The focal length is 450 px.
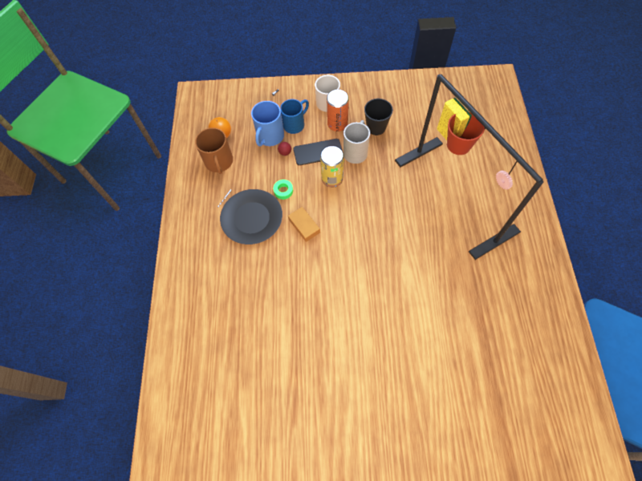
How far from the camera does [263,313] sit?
1206 millimetres

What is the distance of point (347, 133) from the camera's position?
4.455 feet

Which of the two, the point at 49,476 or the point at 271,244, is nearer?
the point at 271,244

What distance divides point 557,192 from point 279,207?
5.752ft

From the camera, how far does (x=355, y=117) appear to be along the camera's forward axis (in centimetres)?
147.2

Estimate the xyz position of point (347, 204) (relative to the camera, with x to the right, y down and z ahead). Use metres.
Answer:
(0.077, -0.108, 1.338)

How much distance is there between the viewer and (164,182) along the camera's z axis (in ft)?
8.23

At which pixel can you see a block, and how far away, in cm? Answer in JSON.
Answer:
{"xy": [304, 224], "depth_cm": 128.4}

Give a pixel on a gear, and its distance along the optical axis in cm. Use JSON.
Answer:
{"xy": [504, 179], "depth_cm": 107.8}

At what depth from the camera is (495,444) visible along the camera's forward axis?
1.06 meters

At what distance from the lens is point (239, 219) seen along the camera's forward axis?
1323 mm

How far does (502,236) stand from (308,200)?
56.0cm

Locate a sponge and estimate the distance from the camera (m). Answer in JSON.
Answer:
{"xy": [459, 119], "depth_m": 1.080}

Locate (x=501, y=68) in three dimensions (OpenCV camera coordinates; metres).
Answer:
(0.611, -0.584, 1.540)

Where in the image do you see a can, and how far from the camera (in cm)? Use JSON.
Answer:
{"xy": [331, 166], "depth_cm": 125.7}

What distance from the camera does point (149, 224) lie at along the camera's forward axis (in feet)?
7.88

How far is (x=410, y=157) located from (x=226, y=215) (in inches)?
22.84

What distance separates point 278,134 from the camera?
1400mm

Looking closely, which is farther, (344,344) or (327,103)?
(327,103)

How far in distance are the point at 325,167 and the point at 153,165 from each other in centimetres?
161.8

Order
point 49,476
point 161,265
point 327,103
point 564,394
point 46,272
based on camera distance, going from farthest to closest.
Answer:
point 46,272, point 49,476, point 327,103, point 161,265, point 564,394
